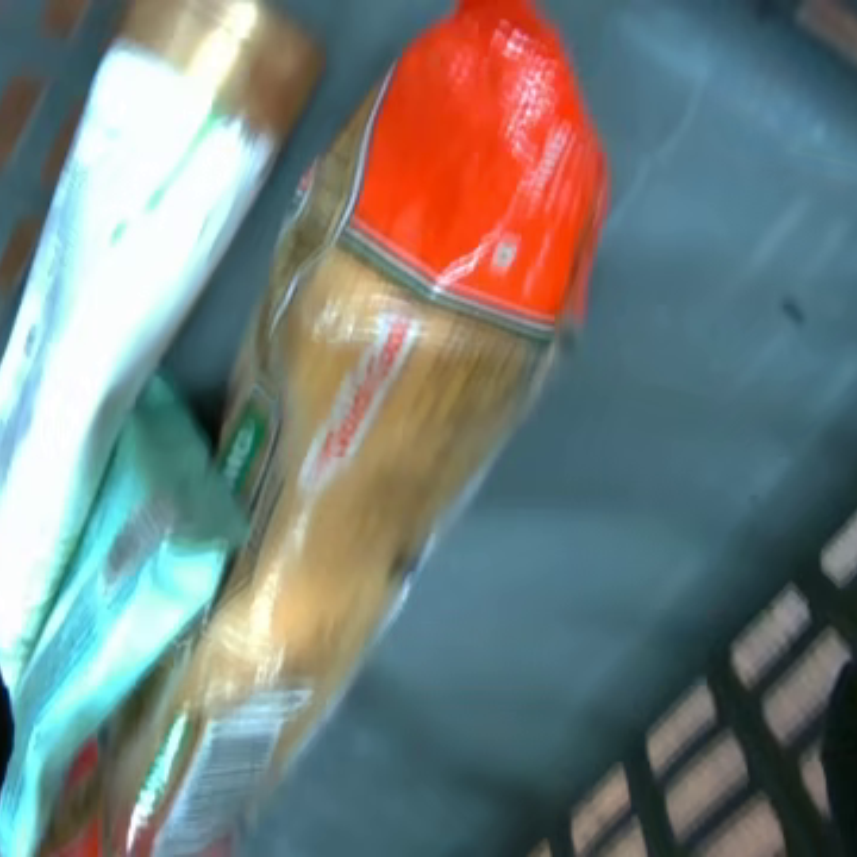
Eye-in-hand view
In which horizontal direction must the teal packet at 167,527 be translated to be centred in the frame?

right

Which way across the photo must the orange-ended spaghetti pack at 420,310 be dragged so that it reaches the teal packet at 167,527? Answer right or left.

left

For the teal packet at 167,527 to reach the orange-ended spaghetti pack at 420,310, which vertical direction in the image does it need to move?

up

